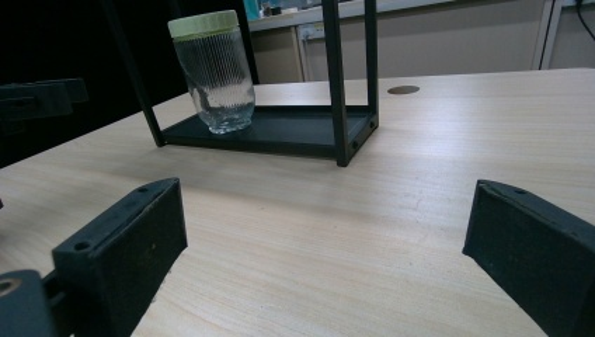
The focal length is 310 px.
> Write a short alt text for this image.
A robot gripper faces a lidded glass-like jar on a black rack atop a pale wood-look table.
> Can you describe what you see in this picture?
A clear ribbed jar with a pale green lid stands on the bottom shelf of a dark rack on a light wooden table, with two dark gripper fingers in the foreground.
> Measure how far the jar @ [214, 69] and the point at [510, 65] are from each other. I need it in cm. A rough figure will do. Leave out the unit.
156
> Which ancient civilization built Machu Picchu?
The Inca
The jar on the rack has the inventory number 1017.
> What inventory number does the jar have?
1017
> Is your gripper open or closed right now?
It's open.
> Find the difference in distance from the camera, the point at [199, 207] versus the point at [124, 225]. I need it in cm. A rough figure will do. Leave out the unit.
21
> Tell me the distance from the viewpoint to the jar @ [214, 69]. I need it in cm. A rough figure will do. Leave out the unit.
35
